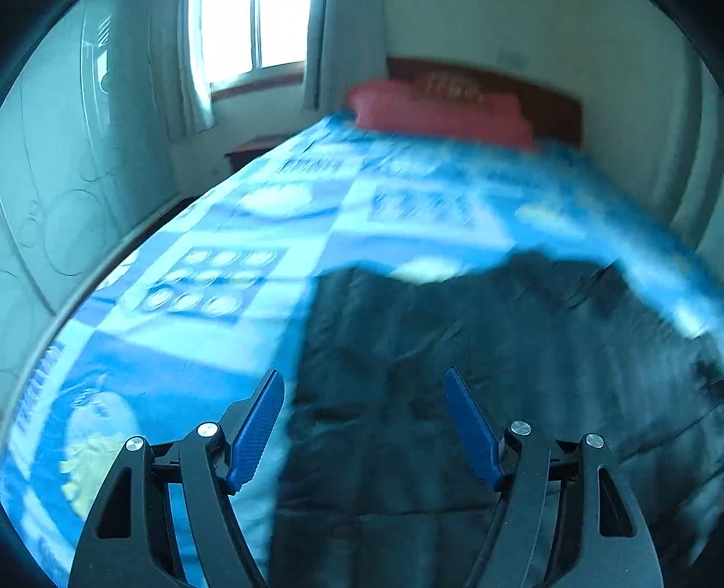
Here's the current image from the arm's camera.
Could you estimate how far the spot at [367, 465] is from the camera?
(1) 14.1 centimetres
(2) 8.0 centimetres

1

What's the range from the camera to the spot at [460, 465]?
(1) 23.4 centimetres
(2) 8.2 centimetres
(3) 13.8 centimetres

3

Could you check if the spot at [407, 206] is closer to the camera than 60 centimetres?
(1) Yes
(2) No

1

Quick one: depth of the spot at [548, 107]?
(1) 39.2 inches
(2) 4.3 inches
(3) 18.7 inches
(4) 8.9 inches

1

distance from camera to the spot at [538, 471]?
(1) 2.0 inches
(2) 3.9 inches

1

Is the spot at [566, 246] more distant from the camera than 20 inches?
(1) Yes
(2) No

2

